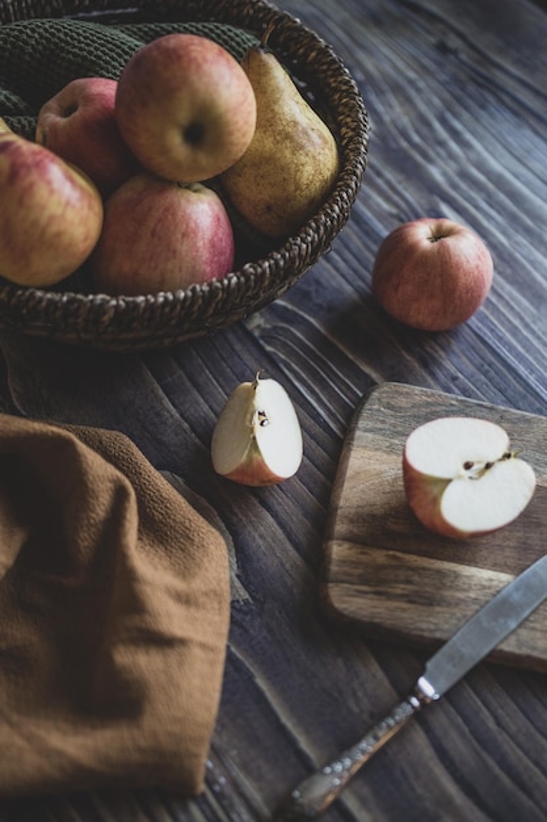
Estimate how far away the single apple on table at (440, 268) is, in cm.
78.6
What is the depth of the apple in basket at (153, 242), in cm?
67.2
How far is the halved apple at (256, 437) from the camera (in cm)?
68.4
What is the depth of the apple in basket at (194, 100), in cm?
64.3
